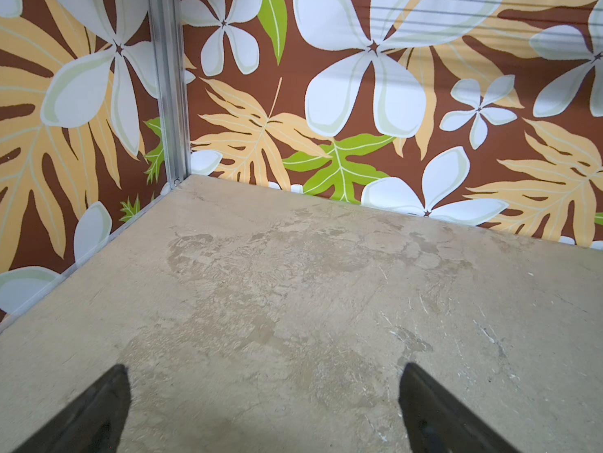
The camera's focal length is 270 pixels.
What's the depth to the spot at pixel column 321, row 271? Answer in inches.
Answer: about 13.2in
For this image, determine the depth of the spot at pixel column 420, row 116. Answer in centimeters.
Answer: about 45.3cm
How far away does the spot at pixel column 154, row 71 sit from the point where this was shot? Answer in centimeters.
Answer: about 42.2cm
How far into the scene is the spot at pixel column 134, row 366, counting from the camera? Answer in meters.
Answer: about 0.207m
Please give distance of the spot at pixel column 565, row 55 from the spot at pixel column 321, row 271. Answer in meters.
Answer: about 0.413m
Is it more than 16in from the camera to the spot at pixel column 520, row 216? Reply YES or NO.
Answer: YES
